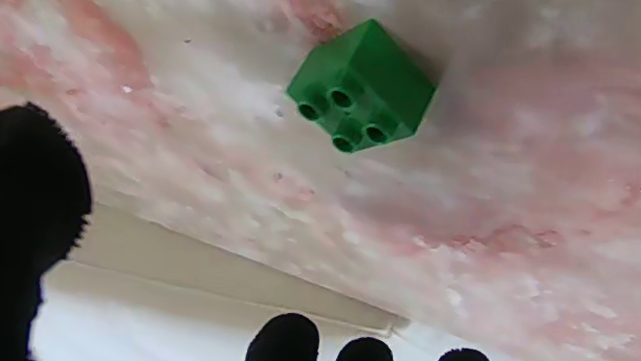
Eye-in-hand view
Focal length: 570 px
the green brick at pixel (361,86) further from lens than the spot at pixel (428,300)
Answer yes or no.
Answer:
No.
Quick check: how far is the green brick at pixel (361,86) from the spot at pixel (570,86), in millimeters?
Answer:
62 millimeters.
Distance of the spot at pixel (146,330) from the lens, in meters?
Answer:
0.366 meters.
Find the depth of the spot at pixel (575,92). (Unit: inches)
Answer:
6.9 inches.
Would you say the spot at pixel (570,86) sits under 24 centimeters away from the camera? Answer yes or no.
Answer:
Yes.
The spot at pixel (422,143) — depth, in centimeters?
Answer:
22.7 centimeters.
